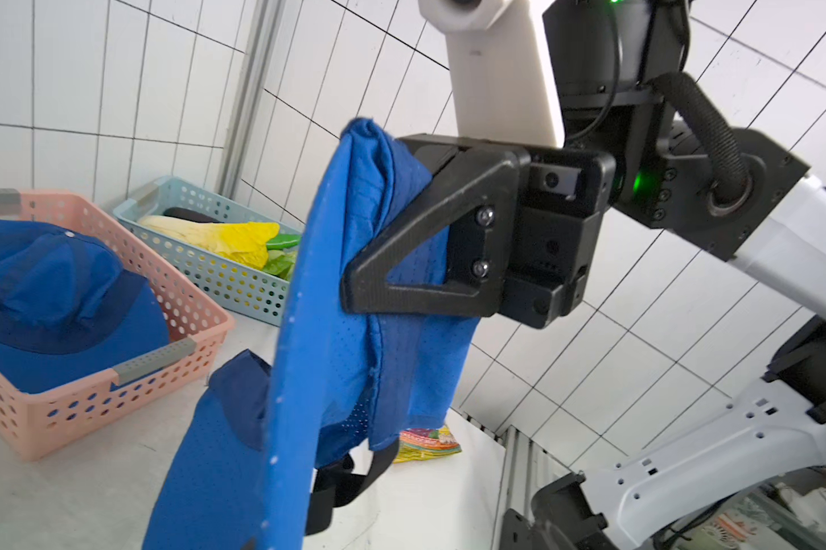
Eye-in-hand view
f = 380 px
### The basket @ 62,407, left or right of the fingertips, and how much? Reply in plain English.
Roughly 26.4 centimetres left.

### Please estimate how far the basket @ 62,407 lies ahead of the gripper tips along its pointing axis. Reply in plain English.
About 18.9 centimetres along the axis.

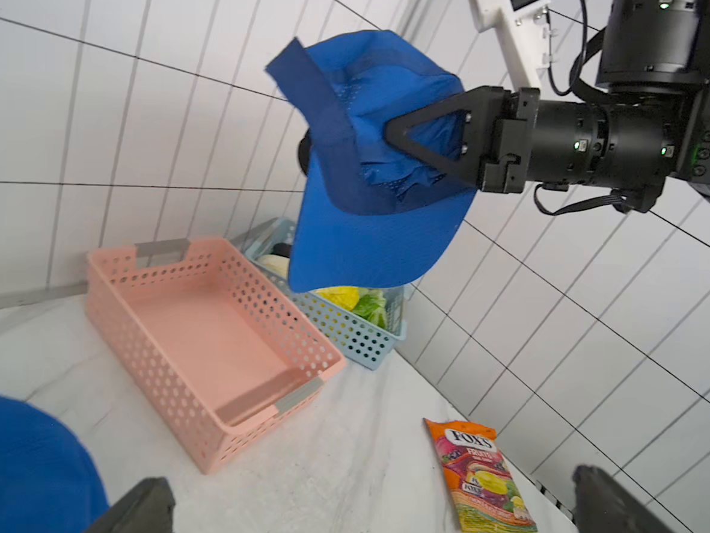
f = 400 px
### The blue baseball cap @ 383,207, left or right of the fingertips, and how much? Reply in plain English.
Roughly 2.4 centimetres right.

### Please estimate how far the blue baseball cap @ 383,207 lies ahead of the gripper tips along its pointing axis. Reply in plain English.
About 23.7 centimetres along the axis.

